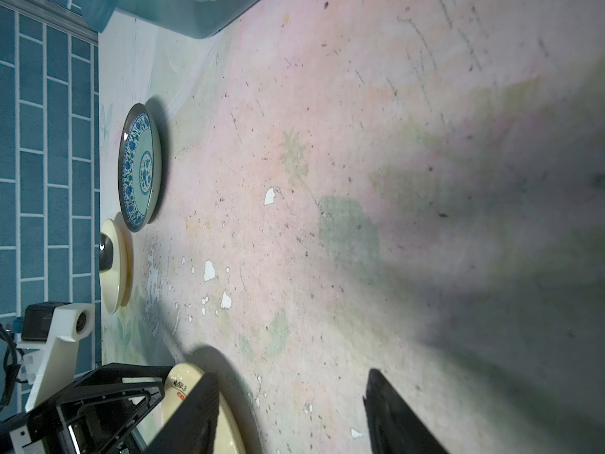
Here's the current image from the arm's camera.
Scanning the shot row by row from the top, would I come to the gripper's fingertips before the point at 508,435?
yes
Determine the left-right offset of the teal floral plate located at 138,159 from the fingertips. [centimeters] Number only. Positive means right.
-20.9
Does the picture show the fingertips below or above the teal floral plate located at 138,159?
below
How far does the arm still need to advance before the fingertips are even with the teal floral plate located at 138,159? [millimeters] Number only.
304
